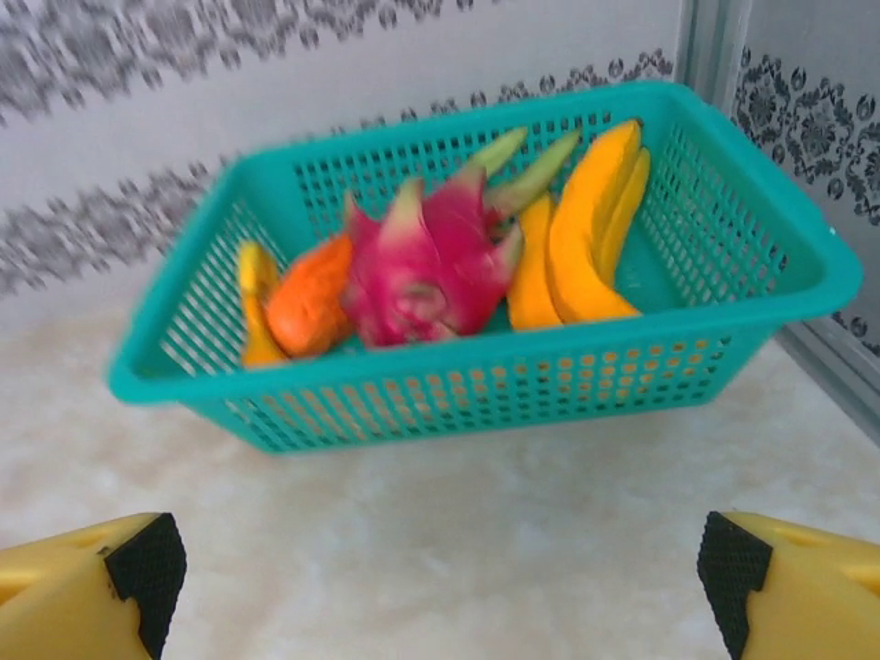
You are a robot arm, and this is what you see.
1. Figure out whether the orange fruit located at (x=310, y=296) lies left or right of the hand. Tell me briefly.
Left for the orange fruit located at (x=310, y=296).
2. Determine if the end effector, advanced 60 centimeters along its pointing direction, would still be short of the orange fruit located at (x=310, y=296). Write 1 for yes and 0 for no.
0
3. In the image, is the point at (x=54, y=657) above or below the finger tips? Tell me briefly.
In the image, the point at (x=54, y=657) is below the finger tips.
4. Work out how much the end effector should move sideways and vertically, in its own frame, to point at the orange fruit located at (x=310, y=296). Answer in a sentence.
It's 8.6 centimeters left and 6.1 centimeters down.
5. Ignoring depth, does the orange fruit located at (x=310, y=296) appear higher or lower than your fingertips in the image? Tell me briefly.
In the image, the orange fruit located at (x=310, y=296) appears higher than the fingertips.
